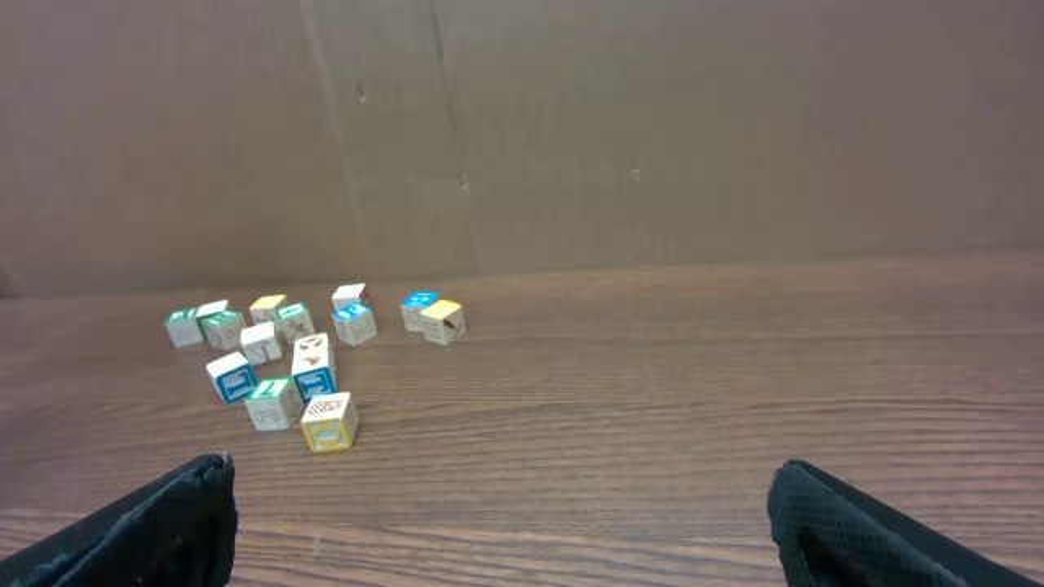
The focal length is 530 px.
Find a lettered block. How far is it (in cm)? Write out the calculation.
Position in the image: (353, 318)
Edge pixels: (349, 305), (361, 342)
Size in the image = sqrt((361 - 349)^2 + (342 - 305)^2) = 39 px
Actual size ≈ 3.9 cm
Depth = focal length * actual size / size in the image = 530 * 3.9 / 39 = 53.0 cm
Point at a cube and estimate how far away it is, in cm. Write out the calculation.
Position in the image: (273, 401)
Edge pixels: (262, 380), (286, 428)
Size in the image = sqrt((286 - 262)^2 + (428 - 380)^2) = 54 px
Actual size ≈ 4.4 cm
Depth = focal length * actual size / size in the image = 530 * 4.4 / 54 = 43.2 cm
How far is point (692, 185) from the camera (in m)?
0.568
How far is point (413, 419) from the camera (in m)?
0.413
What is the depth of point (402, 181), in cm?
62.1
